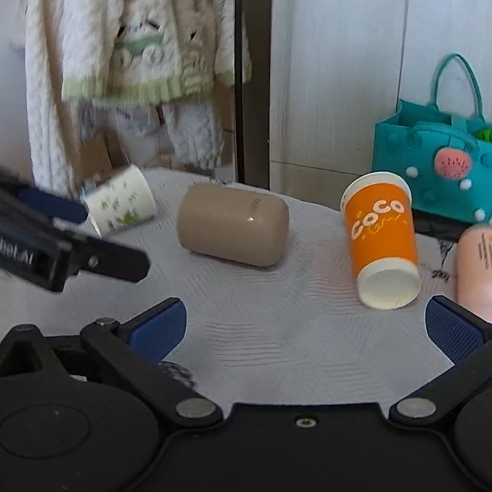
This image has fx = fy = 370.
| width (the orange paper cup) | 6 centimetres |
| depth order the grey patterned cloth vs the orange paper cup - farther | The orange paper cup |
